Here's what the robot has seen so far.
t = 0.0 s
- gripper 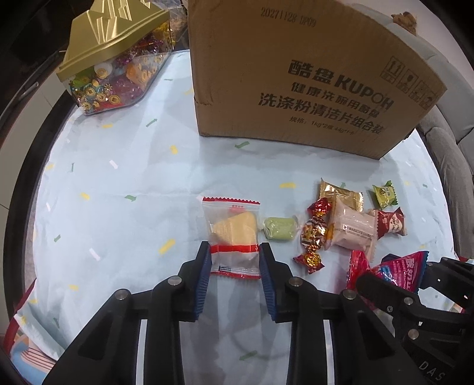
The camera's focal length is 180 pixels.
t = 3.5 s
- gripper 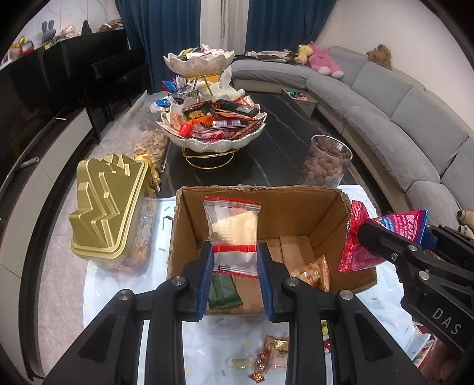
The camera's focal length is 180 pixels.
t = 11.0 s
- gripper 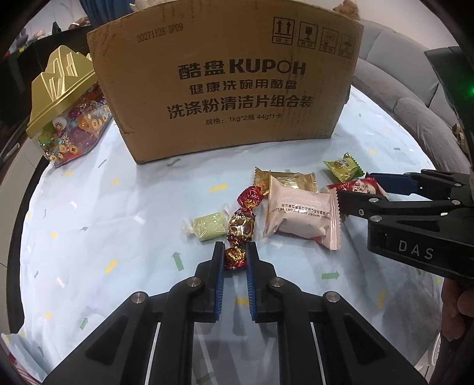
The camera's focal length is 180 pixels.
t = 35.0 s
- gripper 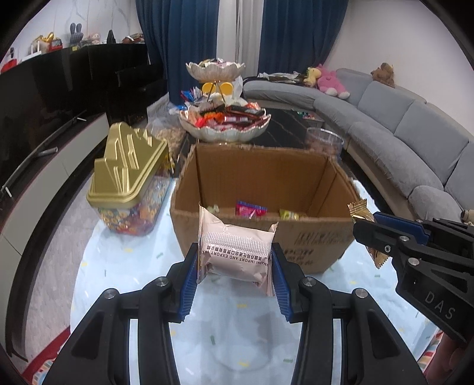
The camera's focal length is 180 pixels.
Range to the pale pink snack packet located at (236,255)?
3.9 inches
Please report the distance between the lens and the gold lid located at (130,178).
10.6 inches
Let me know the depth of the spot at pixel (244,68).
18.8 inches
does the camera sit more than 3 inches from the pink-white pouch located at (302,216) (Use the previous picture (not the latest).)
Yes
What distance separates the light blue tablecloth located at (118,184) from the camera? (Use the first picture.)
6.0 inches
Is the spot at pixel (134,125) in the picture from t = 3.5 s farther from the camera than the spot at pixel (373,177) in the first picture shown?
Yes
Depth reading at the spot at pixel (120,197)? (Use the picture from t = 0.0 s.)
5.8 inches
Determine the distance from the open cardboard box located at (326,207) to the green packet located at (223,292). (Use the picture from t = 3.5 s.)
8.4 inches
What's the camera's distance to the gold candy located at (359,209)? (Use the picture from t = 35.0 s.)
4.9 inches
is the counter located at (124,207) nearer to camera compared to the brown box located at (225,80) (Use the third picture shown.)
No
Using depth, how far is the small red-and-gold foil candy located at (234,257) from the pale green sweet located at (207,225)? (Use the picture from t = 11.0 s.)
1.3 inches
